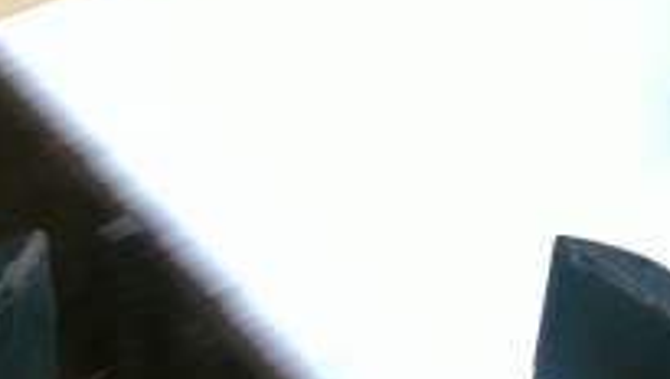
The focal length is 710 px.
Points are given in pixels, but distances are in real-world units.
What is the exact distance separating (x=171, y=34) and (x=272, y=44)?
0.056m

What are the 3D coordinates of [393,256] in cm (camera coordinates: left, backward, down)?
(-2.5, -32.3, 3.0)

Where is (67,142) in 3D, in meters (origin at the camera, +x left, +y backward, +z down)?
(0.065, -0.166, -0.012)

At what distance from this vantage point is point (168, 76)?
1.189ft

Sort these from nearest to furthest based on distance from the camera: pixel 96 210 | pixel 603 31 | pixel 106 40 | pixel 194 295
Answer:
pixel 194 295, pixel 96 210, pixel 106 40, pixel 603 31

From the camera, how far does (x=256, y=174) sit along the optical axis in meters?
0.335

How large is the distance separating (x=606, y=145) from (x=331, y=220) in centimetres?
17.3

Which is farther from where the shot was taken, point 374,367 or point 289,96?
point 289,96

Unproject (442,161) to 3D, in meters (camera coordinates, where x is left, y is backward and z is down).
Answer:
(-0.053, -0.371, -0.014)

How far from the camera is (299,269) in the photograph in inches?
12.02

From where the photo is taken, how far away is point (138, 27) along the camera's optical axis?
38.1cm

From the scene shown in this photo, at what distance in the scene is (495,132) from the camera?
0.396 metres

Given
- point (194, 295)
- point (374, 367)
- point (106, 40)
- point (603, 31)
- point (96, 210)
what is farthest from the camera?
point (603, 31)

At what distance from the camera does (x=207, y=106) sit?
0.357 metres

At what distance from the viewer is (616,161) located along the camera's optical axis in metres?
0.405

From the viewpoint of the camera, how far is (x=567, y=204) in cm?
37.3

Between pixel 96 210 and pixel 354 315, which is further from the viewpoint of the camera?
pixel 354 315

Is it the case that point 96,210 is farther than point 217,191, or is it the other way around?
point 217,191

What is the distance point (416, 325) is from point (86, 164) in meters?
0.179

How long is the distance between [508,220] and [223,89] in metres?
0.155

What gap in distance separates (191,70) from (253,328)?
0.823ft

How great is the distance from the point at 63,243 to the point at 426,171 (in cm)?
20.7

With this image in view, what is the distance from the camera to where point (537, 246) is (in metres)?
0.349
